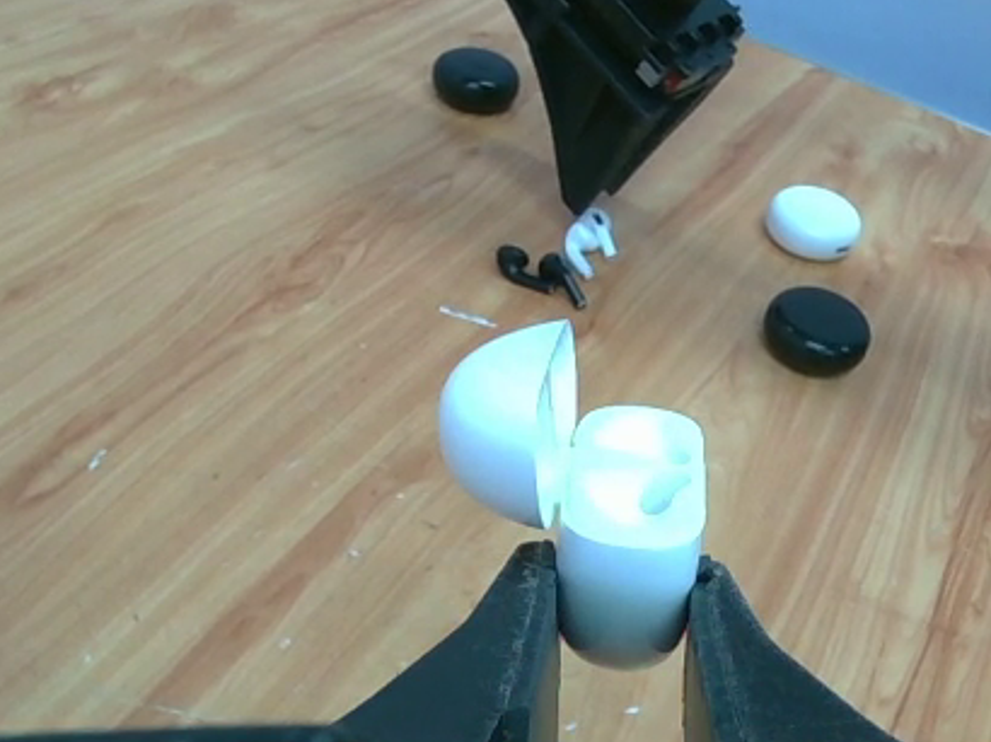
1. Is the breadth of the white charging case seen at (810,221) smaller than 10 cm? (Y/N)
Y
